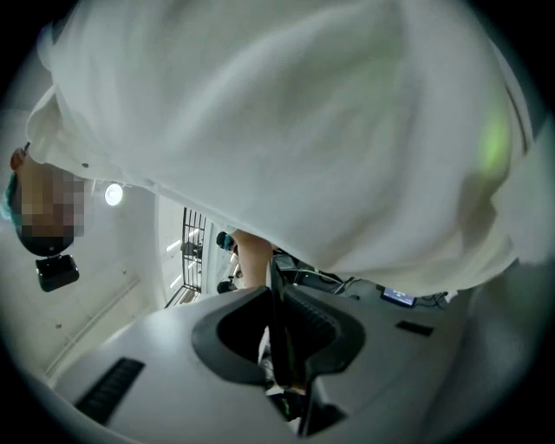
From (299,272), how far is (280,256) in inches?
8.64

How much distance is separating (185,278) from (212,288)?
134.2 cm

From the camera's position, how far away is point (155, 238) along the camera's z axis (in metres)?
3.891

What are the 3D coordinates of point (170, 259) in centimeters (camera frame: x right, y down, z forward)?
(-473.2, 169.5, 485.4)

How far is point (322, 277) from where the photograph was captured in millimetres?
1088

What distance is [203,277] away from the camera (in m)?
4.120

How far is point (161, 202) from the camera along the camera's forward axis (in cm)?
385.7

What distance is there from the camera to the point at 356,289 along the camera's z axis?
4.254 feet

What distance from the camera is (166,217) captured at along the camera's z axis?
13.994 ft

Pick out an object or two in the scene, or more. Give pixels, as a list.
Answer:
- white shirt (285, 130)

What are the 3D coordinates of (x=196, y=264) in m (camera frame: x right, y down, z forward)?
(-2.961, 1.606, 4.351)

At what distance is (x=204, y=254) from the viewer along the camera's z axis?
3933 mm

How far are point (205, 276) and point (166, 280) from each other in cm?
266.1

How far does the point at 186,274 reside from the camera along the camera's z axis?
4.436 m

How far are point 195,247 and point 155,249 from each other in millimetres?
1830
